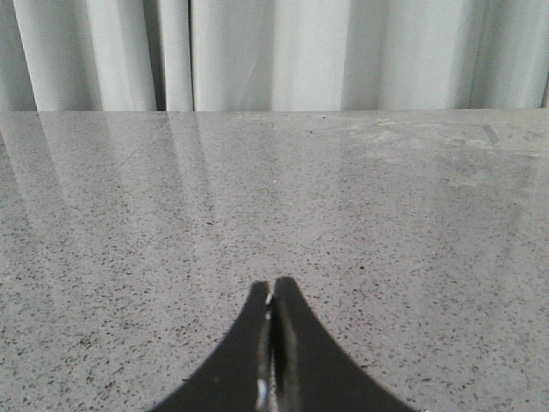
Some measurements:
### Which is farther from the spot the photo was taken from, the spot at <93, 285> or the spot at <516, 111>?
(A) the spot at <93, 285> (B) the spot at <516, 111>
B

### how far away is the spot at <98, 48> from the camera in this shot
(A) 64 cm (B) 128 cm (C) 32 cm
A

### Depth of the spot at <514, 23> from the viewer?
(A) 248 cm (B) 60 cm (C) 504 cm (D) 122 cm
B

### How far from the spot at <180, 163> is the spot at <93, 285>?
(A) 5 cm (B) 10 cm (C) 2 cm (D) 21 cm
D

